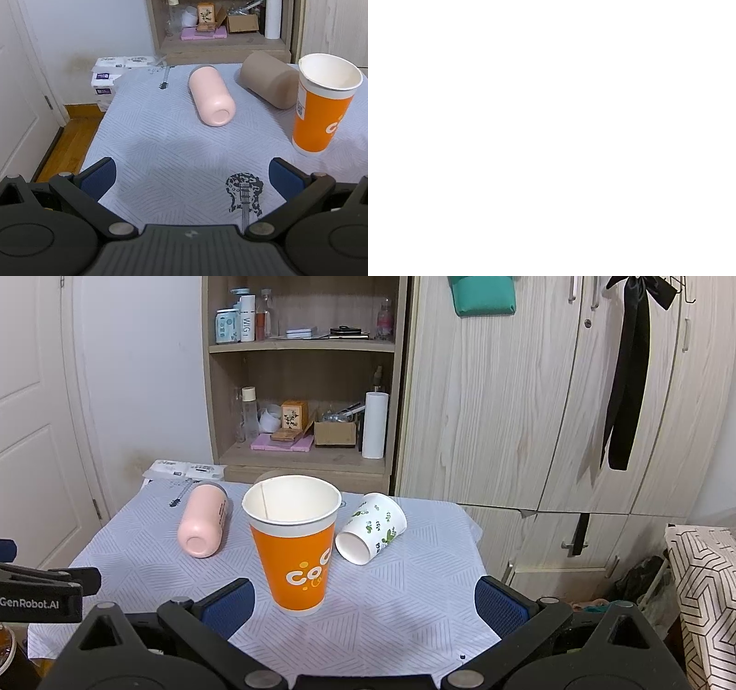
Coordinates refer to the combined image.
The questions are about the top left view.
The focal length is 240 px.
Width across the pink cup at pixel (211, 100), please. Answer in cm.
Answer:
6.0
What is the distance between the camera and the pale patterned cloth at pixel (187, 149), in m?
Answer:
0.364
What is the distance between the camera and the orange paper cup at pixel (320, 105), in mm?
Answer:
257
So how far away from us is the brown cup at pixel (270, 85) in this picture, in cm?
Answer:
39.1
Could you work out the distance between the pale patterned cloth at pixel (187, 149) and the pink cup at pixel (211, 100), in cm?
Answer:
8.5
